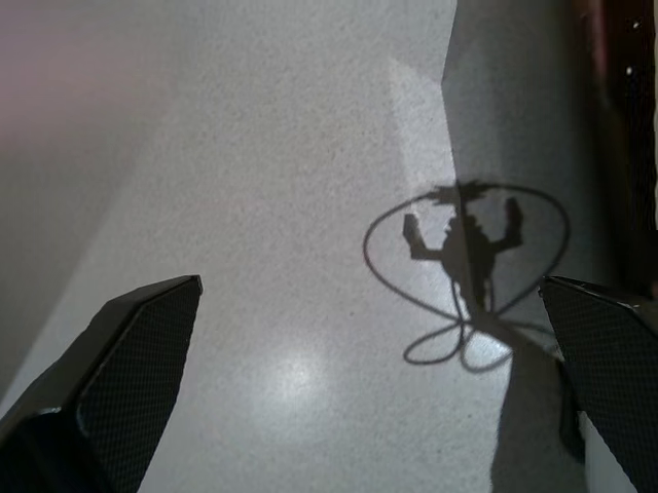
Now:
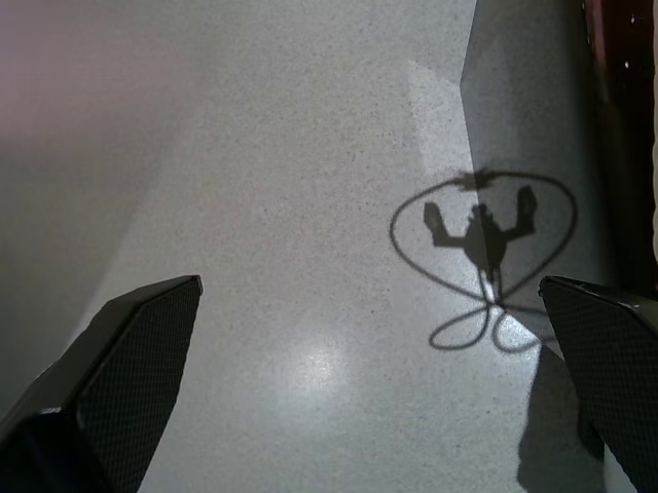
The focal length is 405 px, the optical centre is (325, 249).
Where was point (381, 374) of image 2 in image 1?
[361, 378]
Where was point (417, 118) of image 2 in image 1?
[398, 117]
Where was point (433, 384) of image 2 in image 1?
[413, 388]
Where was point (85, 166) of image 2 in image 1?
[54, 164]
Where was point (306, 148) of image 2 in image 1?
[285, 146]
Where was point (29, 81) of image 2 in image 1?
out of view
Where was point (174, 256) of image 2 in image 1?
[146, 257]
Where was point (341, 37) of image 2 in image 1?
[322, 34]
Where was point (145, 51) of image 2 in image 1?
[119, 45]
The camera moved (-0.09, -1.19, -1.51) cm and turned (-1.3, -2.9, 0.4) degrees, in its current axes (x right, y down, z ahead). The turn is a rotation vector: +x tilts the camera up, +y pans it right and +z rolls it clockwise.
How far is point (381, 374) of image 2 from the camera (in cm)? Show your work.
Same point in image 1: (361, 378)
Lens distortion: small
Without the rotation = (361, 378) rotated by (1.3, 2.9, -0.4) degrees = (382, 368)
Shift in y = 368 - 374 = -6 px, too small to triangulate
Depth: about 55.6 cm
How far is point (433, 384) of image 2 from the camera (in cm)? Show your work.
Same point in image 1: (413, 388)
Lens distortion: small
Without the rotation = (413, 388) rotated by (1.3, 2.9, -0.4) degrees = (435, 379)
Shift in y = 379 - 384 = -5 px, too small to triangulate
Depth: about 52.6 cm
